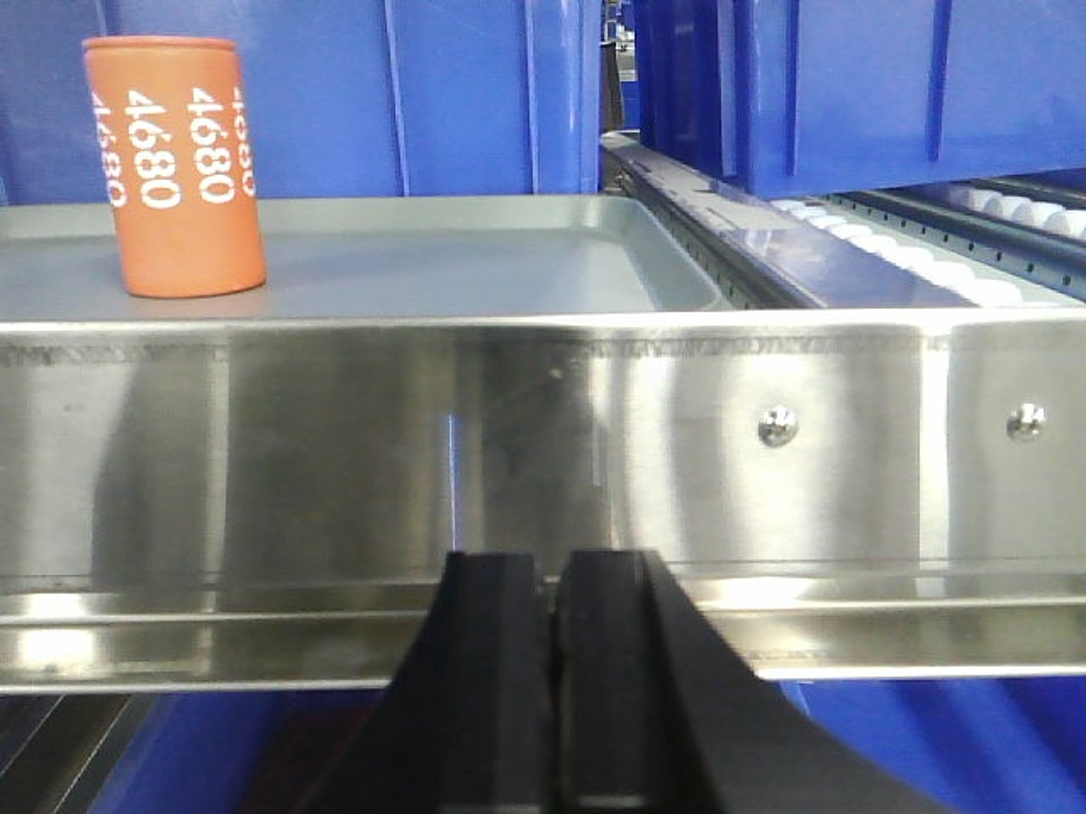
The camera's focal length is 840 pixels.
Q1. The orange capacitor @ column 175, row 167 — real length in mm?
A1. around 83 mm

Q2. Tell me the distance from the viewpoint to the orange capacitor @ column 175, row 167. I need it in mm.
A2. The depth is 273 mm.

